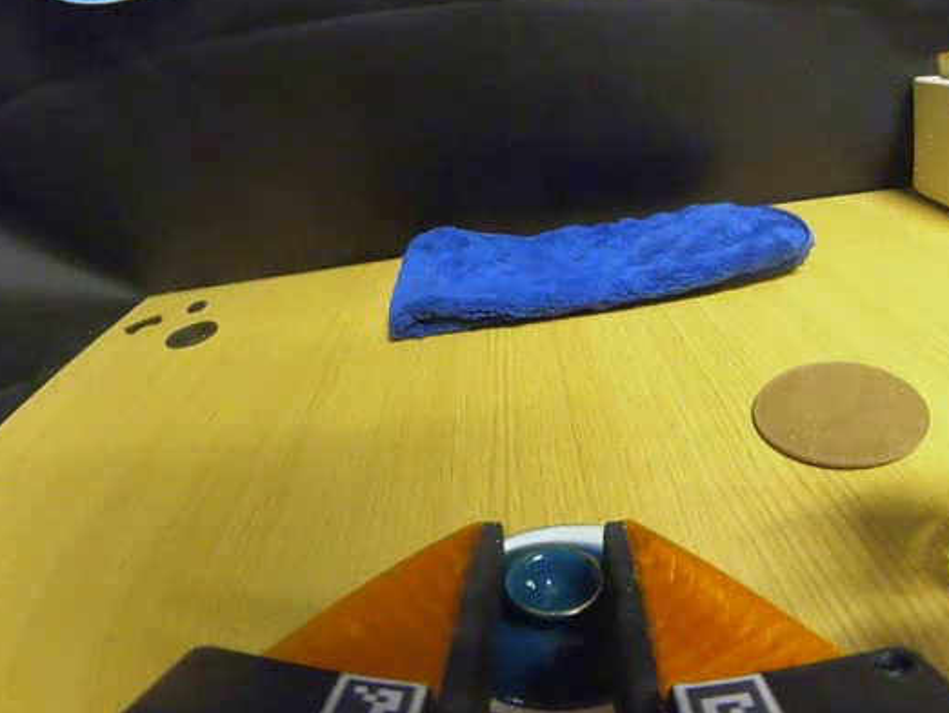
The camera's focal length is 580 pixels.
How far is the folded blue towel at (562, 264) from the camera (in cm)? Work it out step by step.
Actual size ≈ 34.4 cm
Edges: (394, 287), (810, 231)
Apparent size = √((810 − 394)² + (287 − 231)²) = 420 px
Depth = focal length × actual size ÷ apparent size = 580 × 34.4 ÷ 420 = 47.5 cm
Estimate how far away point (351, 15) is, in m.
0.431
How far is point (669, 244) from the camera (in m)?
0.487
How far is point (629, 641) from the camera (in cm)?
8.3
